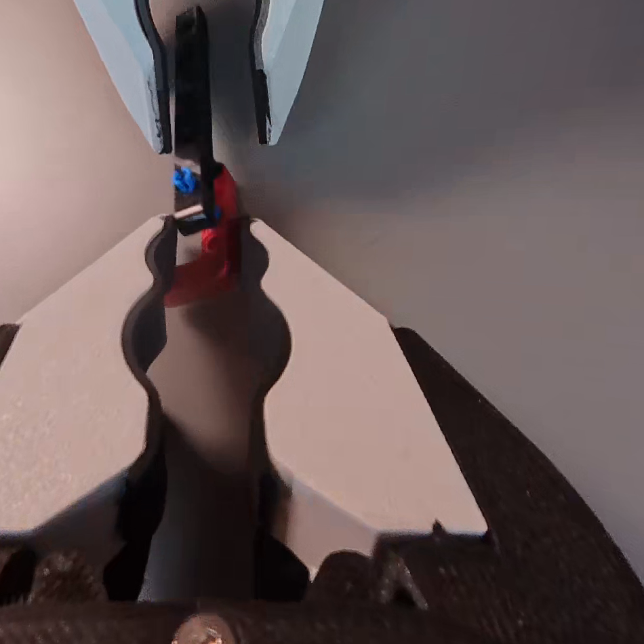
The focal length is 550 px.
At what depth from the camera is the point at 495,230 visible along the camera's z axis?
0.158m

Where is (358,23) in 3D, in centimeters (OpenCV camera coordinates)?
(1.0, -9.5, 17.1)

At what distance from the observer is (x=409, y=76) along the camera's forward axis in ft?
0.549

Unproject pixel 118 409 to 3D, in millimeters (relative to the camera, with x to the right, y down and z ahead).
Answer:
(-30, 13, 76)

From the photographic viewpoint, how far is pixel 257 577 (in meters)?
0.136

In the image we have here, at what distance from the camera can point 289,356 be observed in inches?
3.59

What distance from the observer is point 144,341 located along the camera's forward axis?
100mm

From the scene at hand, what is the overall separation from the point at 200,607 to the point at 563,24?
0.604 ft

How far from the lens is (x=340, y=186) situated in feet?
0.522

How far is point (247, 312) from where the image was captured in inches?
5.90

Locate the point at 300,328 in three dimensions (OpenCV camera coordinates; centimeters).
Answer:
(-0.5, 0.1, 9.7)

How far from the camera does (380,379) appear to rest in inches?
3.53

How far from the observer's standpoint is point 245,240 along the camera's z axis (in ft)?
0.401
